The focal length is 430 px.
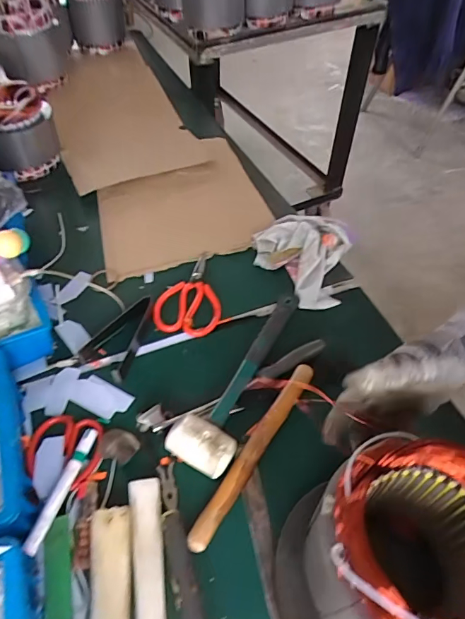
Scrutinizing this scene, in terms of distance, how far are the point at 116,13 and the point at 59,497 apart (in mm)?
1155

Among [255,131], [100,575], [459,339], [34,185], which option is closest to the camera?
[459,339]

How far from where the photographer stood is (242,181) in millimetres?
815

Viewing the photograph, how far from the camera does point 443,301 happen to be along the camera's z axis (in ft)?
5.863

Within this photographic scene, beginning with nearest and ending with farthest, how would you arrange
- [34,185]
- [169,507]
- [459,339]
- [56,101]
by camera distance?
[459,339] → [169,507] → [34,185] → [56,101]

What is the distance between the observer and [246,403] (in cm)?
53.7

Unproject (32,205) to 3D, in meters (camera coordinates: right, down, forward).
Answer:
(-0.366, -0.190, 0.779)

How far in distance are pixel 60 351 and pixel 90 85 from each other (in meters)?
0.699

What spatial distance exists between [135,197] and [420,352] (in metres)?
0.618

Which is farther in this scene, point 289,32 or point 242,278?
point 289,32

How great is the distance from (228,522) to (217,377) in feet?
0.652

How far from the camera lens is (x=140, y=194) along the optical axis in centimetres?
81.2

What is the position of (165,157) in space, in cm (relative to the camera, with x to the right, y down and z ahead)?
(-15.4, -34.5, 98.4)

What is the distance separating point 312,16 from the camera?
3.832ft

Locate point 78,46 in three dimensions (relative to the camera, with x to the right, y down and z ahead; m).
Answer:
(-0.393, -0.669, 1.114)

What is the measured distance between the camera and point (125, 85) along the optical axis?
0.972m

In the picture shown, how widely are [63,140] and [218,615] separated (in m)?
1.007

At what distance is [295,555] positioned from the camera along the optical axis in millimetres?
413

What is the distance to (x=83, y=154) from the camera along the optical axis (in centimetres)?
102.8

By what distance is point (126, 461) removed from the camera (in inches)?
18.91

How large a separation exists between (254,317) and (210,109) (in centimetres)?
65.0

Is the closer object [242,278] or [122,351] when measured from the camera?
[122,351]

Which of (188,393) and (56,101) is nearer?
(188,393)
